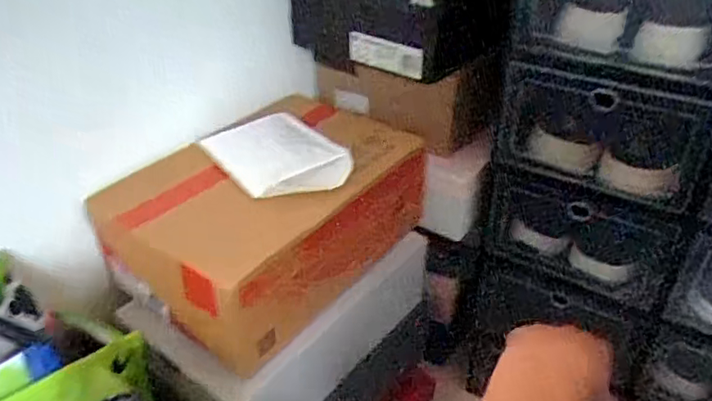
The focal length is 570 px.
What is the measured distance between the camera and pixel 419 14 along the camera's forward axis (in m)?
0.652

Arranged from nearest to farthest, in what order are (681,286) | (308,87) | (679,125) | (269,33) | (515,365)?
(515,365), (679,125), (681,286), (269,33), (308,87)

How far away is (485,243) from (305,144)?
29.5 centimetres

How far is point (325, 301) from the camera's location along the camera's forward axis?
64.0cm

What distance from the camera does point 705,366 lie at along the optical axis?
2.300 feet

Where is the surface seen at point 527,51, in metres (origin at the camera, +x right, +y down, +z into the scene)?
(0.185, -0.160, 0.611)

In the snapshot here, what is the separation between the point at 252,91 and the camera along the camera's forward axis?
95.9 centimetres

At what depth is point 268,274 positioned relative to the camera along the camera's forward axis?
0.534 metres

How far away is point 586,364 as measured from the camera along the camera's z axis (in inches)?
13.45

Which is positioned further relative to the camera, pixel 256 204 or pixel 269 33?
pixel 269 33

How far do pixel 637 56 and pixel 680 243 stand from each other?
0.221m

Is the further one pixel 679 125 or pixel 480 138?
pixel 480 138

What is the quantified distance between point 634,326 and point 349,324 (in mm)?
363

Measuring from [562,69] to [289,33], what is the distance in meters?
0.380

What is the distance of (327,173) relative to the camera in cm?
63.1

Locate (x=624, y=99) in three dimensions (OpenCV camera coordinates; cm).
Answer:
(27.7, -10.4, 58.5)

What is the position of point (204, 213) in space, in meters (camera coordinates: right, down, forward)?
(-0.152, 0.013, 0.566)

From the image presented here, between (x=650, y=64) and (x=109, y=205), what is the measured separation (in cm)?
57.5

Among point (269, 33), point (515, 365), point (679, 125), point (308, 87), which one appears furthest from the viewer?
point (308, 87)

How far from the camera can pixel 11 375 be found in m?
0.402

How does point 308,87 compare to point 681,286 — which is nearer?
point 681,286

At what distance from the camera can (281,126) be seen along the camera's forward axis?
2.201ft

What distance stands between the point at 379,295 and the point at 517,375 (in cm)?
38.5
